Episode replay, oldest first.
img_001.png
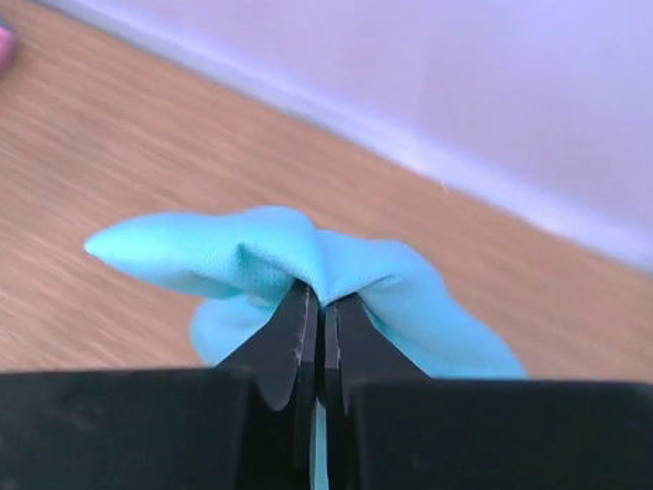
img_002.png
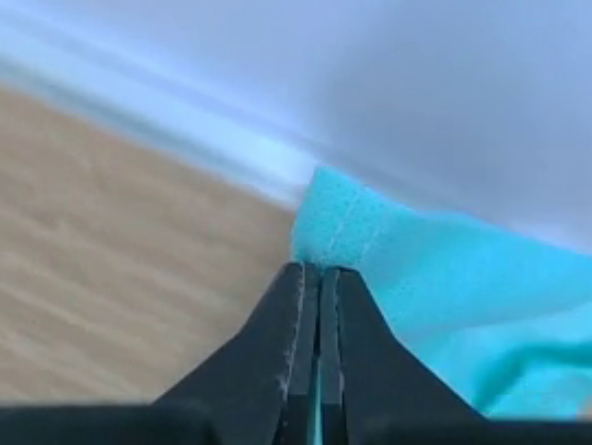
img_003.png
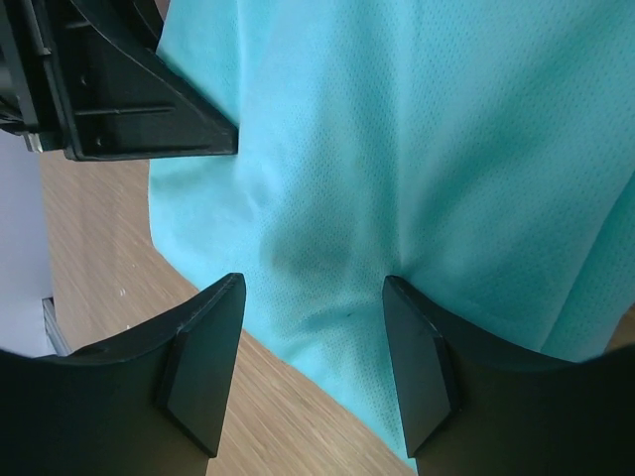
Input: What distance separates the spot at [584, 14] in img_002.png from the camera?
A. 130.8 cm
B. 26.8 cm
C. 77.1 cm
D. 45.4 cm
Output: B
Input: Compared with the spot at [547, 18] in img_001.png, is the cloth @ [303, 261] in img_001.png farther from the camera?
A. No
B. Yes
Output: A
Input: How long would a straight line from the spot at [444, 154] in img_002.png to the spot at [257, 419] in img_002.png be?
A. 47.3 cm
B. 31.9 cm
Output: B
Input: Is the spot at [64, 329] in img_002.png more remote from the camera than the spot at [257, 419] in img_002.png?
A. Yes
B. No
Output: A
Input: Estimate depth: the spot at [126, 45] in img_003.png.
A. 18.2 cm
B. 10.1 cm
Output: A
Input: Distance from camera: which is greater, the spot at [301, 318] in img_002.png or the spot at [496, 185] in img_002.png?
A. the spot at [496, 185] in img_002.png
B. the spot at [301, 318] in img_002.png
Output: A
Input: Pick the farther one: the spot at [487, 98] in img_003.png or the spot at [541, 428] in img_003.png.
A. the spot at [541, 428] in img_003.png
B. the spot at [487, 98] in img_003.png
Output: B
